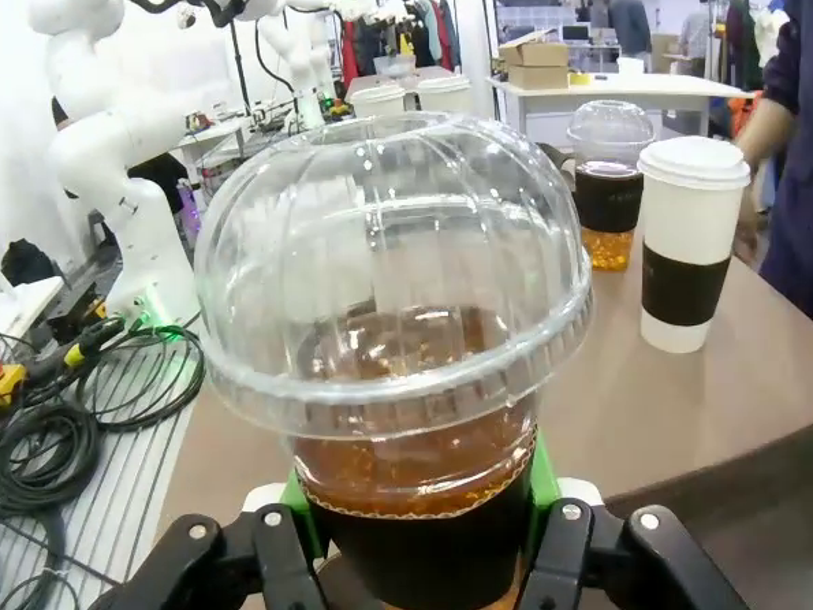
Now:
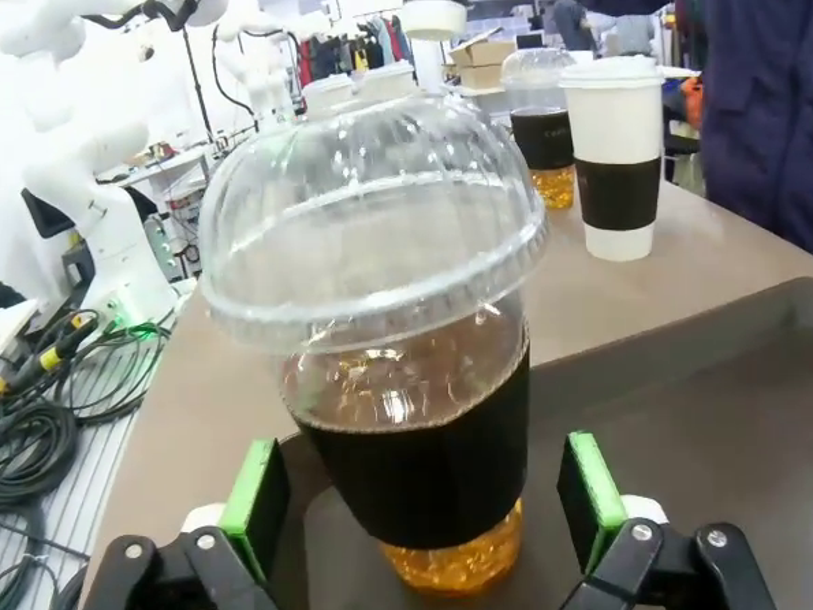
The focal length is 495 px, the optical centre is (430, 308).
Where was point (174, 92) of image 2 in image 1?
[213, 62]
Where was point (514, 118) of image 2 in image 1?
[579, 175]
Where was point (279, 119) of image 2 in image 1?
[319, 98]
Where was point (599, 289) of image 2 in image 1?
[648, 387]
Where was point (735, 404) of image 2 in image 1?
[761, 545]
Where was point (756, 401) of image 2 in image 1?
[779, 543]
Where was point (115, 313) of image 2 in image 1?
[141, 311]
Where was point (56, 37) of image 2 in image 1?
[92, 16]
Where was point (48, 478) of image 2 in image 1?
[69, 487]
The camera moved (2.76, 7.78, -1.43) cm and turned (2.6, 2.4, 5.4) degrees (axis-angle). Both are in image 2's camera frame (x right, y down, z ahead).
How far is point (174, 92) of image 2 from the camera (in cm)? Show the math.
Match in image 1: (213, 62)
Lens distortion: too large to triangulate
Depth by eye ≈ 219.8 cm
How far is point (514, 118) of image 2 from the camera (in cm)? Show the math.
Match in image 1: (579, 175)
Lens distortion: too large to triangulate
Depth by eye ≈ 49.8 cm
